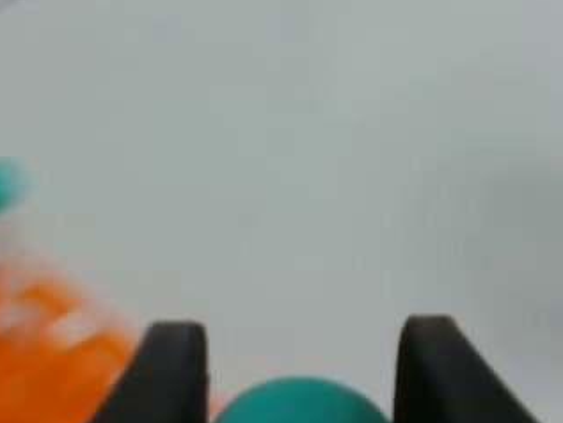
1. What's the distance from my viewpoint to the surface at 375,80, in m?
roughly 0.617 m
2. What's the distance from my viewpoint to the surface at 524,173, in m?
roughly 0.573 m
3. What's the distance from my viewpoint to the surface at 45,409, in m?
roughly 0.417 m
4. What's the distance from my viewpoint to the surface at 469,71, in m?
roughly 0.627 m
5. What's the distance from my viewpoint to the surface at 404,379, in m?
roughly 0.115 m
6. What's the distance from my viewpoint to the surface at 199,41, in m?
roughly 0.632 m
